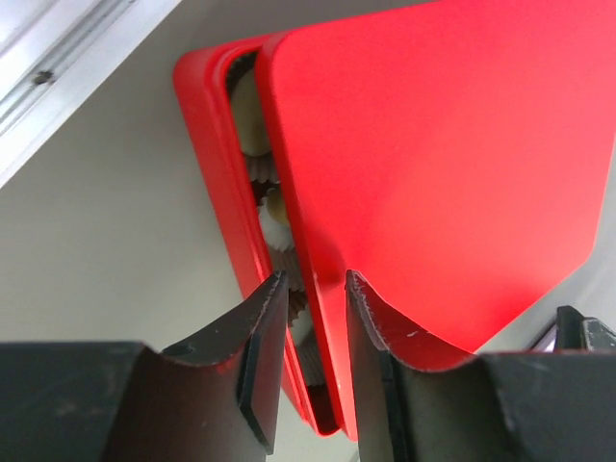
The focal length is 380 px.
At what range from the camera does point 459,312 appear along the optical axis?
8.25 inches

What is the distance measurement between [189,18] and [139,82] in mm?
36

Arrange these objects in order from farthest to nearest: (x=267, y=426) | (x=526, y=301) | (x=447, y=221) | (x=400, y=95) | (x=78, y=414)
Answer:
(x=526, y=301)
(x=447, y=221)
(x=400, y=95)
(x=267, y=426)
(x=78, y=414)

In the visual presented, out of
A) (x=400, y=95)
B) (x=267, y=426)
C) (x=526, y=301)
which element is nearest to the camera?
(x=267, y=426)

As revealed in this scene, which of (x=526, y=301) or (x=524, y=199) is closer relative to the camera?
(x=524, y=199)

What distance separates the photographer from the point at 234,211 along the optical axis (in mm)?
152

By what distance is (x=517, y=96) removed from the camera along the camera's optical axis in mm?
180

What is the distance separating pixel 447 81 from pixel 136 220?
15.4 centimetres

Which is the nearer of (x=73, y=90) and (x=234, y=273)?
(x=73, y=90)

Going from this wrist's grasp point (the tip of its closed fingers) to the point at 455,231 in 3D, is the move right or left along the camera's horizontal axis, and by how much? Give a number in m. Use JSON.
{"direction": "right", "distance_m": 0.070}

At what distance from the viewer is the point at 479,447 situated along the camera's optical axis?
0.03 meters

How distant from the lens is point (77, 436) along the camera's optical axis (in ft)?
0.10

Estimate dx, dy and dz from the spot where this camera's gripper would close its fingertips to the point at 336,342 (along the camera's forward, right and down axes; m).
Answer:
(0.016, 0.009, 0.029)

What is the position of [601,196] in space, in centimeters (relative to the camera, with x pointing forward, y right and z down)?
(25.4, 19.7, -2.4)

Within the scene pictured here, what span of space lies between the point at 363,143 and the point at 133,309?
0.14 meters

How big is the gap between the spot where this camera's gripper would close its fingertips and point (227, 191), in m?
0.05

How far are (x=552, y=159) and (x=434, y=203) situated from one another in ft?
0.30

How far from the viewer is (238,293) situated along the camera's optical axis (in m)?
0.22

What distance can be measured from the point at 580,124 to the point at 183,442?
255 millimetres

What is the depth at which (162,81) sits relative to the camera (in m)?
0.17

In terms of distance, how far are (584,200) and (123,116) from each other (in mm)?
276

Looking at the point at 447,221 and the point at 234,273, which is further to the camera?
the point at 234,273

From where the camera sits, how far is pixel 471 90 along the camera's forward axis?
16.4cm

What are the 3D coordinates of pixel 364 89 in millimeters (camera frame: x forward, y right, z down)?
(136, 19, -52)

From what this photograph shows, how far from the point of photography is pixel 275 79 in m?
0.12

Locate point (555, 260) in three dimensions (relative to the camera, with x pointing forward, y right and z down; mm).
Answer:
(250, 163, 19)

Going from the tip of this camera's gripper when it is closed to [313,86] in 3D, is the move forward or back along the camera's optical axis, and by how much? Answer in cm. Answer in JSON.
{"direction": "back", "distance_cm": 2.4}
